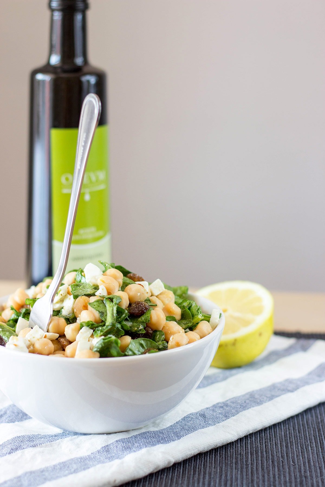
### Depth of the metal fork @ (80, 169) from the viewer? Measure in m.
That's 0.541 metres.

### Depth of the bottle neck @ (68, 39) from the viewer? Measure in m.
That's 0.693 metres.

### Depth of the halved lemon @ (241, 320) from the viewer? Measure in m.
That's 0.637 metres.

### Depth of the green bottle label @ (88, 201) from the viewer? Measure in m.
That's 0.722 metres.

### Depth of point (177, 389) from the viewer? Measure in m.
That's 0.511 metres.

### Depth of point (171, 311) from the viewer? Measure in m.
That's 0.541 metres.

